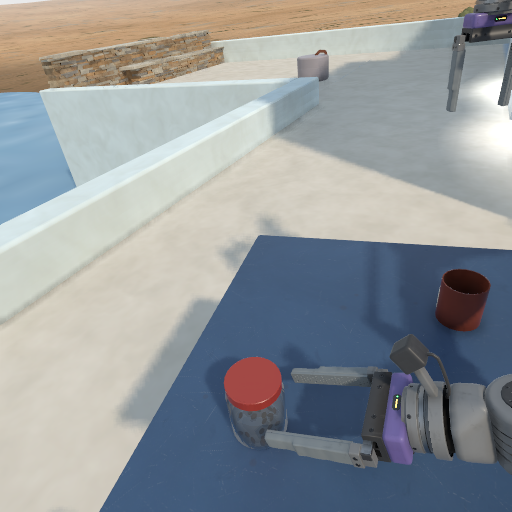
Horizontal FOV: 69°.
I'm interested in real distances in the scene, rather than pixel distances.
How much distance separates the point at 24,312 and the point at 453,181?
9.656 feet

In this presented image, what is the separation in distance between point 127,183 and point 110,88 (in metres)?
5.259

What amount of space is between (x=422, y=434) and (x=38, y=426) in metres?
1.510

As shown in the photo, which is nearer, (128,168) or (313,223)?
(313,223)

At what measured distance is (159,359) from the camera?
1618mm

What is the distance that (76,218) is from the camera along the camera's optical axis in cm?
222.7

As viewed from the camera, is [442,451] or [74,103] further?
[74,103]

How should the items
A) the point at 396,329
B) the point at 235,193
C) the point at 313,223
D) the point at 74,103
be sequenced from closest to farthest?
the point at 396,329 < the point at 313,223 < the point at 235,193 < the point at 74,103

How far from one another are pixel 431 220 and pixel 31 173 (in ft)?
38.601

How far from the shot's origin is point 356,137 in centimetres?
393.4

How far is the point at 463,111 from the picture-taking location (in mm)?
4314

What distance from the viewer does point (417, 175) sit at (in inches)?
116.04

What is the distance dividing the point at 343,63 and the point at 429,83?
3.533m

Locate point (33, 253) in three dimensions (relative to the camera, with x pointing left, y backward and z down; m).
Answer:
(1.204, -2.029, -0.014)

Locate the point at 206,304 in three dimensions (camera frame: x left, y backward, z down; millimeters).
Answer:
(250, -1896, 245)

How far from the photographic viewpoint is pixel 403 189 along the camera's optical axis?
2.764m

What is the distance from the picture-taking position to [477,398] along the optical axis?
0.330 metres

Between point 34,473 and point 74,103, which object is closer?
point 34,473

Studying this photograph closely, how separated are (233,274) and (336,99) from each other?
14.645 ft

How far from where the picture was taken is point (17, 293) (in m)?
1.988

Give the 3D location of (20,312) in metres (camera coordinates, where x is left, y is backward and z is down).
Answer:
(1.263, -2.010, 0.303)

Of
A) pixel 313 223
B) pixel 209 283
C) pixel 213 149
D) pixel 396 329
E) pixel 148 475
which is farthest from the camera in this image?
pixel 213 149

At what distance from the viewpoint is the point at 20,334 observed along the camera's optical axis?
1.858m
